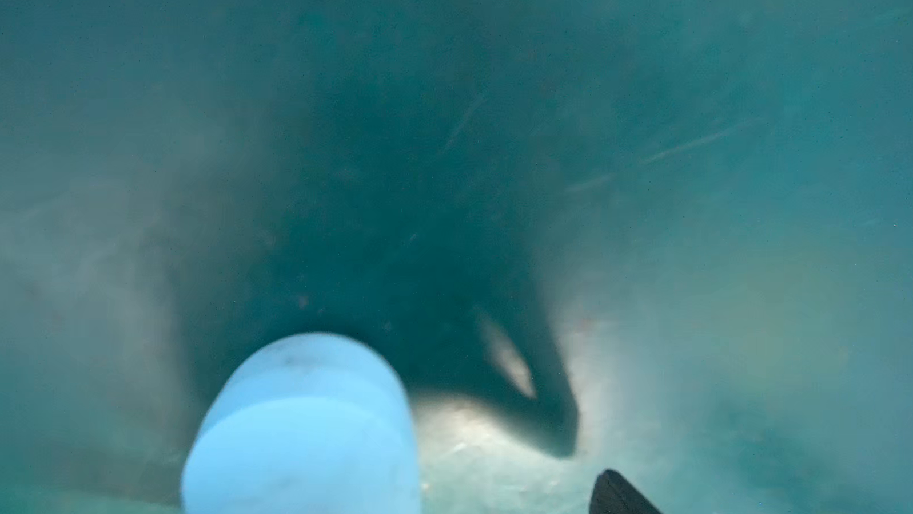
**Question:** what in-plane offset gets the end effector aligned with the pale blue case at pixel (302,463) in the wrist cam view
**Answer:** That's 1.6cm to the left and 3.9cm up.

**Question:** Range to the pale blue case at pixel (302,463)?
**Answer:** It's 5.7cm away.

